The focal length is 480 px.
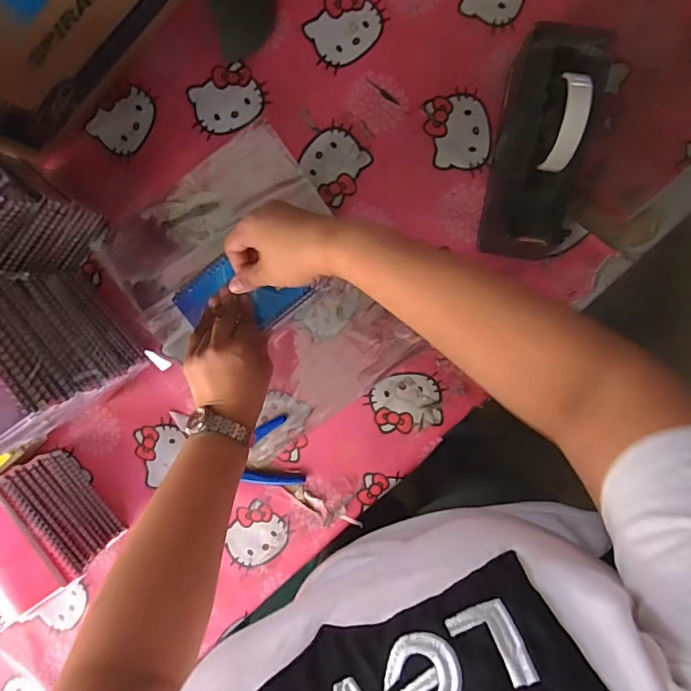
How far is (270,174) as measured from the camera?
1.813ft

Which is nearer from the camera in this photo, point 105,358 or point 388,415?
point 105,358

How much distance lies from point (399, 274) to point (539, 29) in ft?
0.922

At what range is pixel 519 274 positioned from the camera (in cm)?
54.6

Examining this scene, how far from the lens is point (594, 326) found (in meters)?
0.296

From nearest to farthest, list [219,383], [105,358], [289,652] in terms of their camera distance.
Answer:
[289,652] → [219,383] → [105,358]

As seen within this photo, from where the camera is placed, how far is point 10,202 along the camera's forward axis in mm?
426

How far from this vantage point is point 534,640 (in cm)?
19.0

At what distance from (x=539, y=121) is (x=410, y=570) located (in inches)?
15.89

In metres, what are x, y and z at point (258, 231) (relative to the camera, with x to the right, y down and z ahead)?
(-0.073, -0.095, 0.403)

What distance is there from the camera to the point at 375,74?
537 mm

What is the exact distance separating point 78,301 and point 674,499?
1.825 feet

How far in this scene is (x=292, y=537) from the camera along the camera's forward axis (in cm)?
58.7

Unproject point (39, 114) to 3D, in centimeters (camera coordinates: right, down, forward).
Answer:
(-32.1, -24.3, 50.4)

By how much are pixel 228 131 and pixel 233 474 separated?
1.258 feet

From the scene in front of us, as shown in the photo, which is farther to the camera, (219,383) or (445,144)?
(445,144)

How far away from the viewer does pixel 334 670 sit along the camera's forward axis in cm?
22.4

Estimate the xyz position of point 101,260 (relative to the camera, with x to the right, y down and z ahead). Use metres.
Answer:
(-0.290, -0.101, 0.571)

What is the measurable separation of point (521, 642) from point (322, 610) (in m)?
0.105

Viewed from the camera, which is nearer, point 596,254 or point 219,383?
point 219,383

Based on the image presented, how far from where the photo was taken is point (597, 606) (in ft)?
0.618

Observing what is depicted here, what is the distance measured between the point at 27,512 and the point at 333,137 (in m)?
0.524

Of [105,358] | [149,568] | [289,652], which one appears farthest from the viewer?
[105,358]
